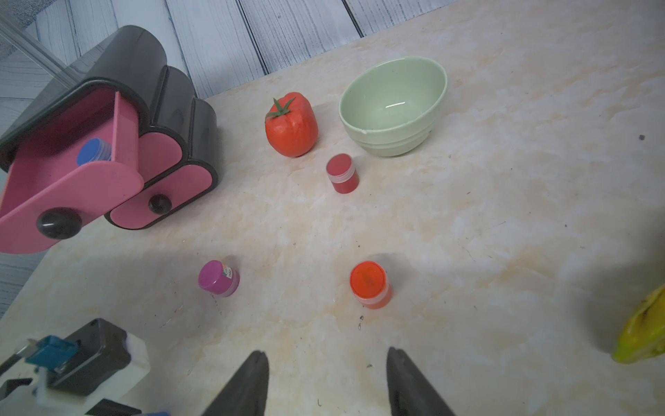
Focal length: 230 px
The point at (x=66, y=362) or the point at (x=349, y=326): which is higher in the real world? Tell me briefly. The point at (x=66, y=362) is higher.
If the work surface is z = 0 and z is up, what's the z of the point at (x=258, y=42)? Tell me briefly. It's 4.0 cm up.
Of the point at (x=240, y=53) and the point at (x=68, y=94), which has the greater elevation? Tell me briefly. The point at (x=68, y=94) is higher.
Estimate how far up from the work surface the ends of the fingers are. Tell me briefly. The drop is 12.0 cm.
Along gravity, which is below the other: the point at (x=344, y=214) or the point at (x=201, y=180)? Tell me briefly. The point at (x=344, y=214) is lower.
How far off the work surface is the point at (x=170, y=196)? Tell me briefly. Its height is 2.9 cm.
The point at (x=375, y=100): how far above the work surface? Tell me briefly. It's 3.1 cm up.
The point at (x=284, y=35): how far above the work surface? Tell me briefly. It's 3.5 cm up.
